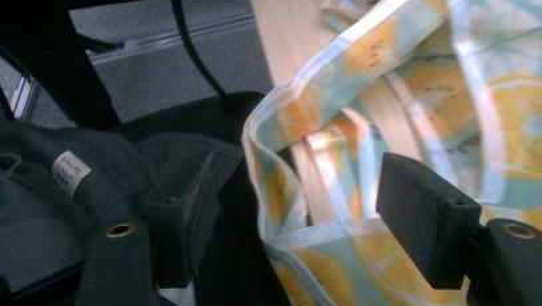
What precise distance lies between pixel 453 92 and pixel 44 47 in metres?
0.418

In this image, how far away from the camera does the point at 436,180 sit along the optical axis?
0.079 meters

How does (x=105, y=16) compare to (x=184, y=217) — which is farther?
(x=105, y=16)

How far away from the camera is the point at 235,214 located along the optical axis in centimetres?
20.4

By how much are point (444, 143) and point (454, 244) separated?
0.309 feet

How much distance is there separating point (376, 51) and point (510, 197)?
0.093 meters

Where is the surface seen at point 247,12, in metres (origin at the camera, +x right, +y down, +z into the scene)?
(-0.111, -0.650, 1.330)

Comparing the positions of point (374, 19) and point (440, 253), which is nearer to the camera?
point (440, 253)

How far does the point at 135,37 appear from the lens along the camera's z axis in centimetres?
137.8

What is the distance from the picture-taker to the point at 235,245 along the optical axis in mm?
191

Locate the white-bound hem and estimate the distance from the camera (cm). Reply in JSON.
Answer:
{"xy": [273, 108], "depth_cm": 14.7}

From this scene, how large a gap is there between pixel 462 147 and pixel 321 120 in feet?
0.237

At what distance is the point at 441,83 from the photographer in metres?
0.164

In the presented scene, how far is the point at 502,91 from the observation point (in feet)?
0.492

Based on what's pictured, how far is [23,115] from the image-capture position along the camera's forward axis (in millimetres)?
1223

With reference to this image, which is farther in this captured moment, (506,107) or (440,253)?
(506,107)

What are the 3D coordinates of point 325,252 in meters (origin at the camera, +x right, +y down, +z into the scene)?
(0.024, 0.043, 0.127)

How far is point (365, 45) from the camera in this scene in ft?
0.471

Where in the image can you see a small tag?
(71,172)
